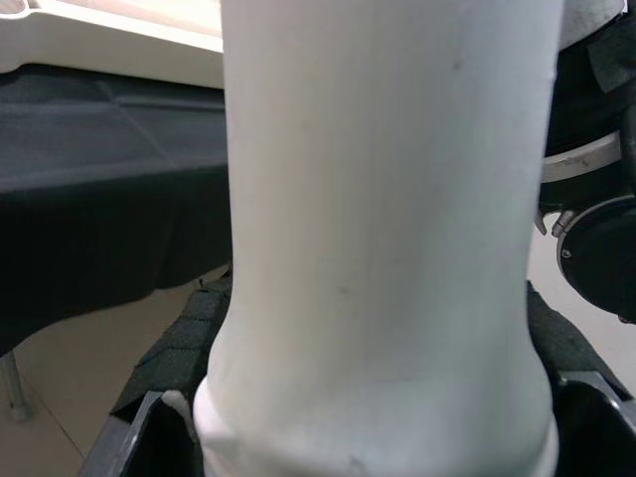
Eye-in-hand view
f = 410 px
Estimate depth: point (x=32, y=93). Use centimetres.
about 23.7 centimetres
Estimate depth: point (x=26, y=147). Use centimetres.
about 20.5 centimetres
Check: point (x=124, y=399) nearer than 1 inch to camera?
no
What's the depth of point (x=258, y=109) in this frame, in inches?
about 2.4 inches
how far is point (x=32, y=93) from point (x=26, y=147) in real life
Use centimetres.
about 5.4 centimetres
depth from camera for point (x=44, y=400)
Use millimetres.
about 764 millimetres
